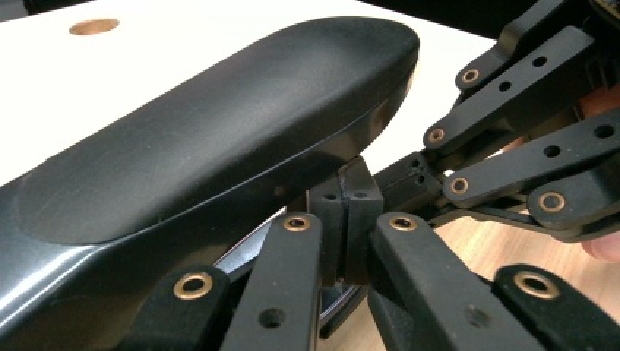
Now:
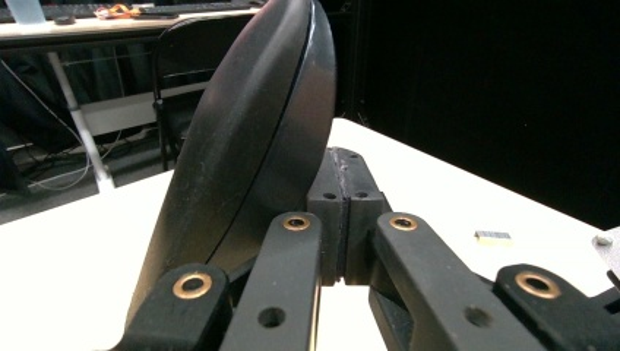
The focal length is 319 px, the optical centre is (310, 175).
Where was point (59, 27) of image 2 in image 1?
out of view
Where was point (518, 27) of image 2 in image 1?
out of view
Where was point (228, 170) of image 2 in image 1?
moved
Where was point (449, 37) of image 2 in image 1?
out of view
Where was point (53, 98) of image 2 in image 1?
out of view
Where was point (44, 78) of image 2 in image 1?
out of view
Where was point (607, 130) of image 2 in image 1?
out of view
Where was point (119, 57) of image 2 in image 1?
out of view
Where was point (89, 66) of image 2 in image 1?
out of view
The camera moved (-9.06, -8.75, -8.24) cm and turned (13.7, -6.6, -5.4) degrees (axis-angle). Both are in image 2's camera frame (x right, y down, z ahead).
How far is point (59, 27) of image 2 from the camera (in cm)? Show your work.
In image 1: out of view, so can't triangulate
Depth by eye ≈ 100.3 cm
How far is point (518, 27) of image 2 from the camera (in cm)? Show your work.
In image 1: out of view, so can't triangulate
Depth by eye ≈ 86.4 cm
